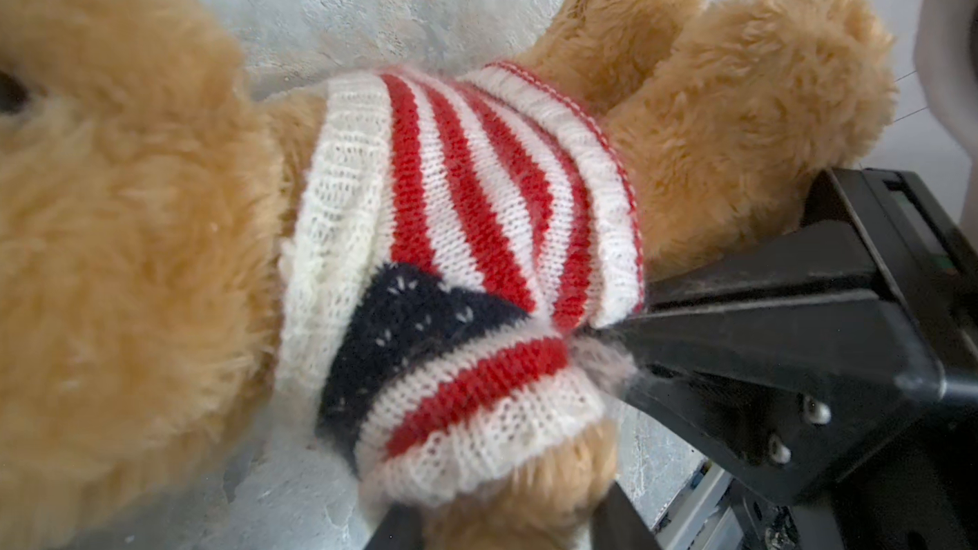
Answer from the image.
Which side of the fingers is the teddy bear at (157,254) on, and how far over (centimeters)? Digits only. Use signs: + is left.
6.0

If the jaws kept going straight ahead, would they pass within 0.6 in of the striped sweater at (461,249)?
Nope.

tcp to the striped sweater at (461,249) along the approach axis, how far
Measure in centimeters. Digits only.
3.6

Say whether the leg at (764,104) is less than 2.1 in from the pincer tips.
Nope.

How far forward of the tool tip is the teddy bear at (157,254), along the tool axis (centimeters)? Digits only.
1.0

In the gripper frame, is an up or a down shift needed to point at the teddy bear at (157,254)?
up

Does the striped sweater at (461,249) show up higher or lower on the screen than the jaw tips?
Higher.

